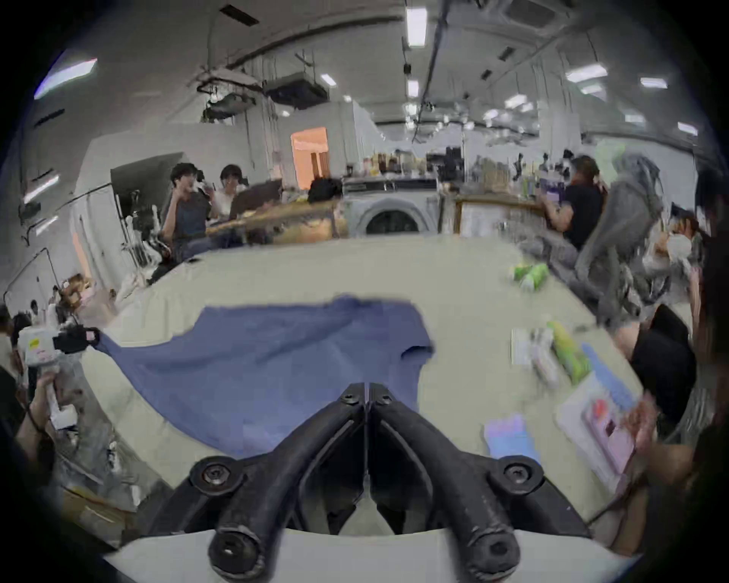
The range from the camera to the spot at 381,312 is 48 cm.
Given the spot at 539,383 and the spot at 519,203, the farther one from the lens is the spot at 519,203.
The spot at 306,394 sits 33 cm from the camera.
